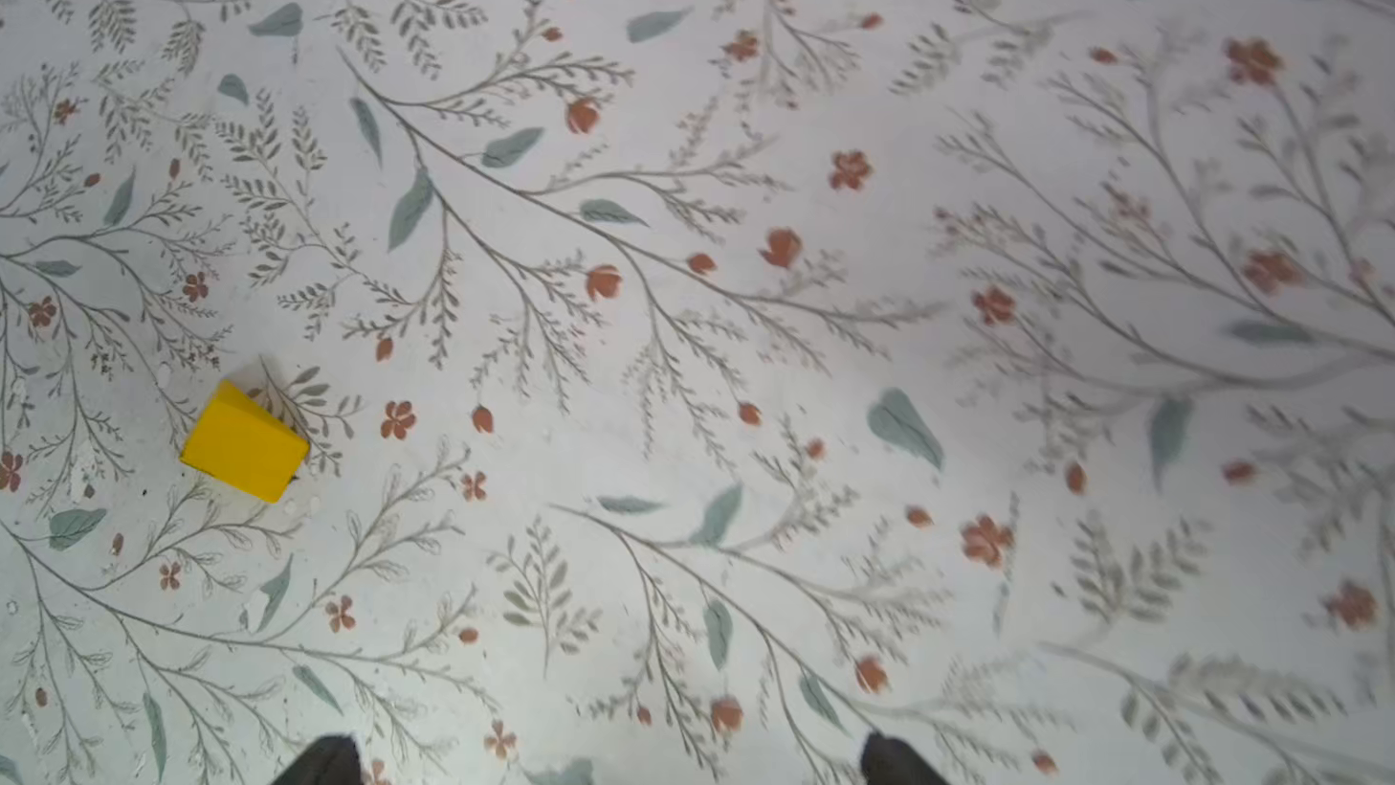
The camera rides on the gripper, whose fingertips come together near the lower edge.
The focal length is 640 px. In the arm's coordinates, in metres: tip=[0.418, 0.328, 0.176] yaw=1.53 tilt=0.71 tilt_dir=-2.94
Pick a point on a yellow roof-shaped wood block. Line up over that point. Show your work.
Yellow roof-shaped wood block: at (238, 446)
Spot straight below the gripper: (687, 646)
Offset right in the picture ≈ -0.185 m
Offset up in the picture ≈ 0.075 m
Picture right, in the arm's axes = (cos(yaw), sin(yaw)) = (cos(1.53), sin(1.53)) = (0.041, 0.999)
Picture up, in the arm's axes = (-sin(yaw), cos(yaw)) = (-0.999, 0.041)
Move = offset right · picture right + offset up · picture up = -0.185 · (0.041, 0.999) + 0.075 · (-0.999, 0.041) = (-0.083, -0.182) m
Target = tip + move = (0.418, 0.328) + (-0.083, -0.182) = (0.335, 0.146) m
Length of the move = √((-0.083)² + (-0.182)²) = 0.200 m
Lined up to begin with (within 0.02 m)? 0.200 ≥ 0.02, so no
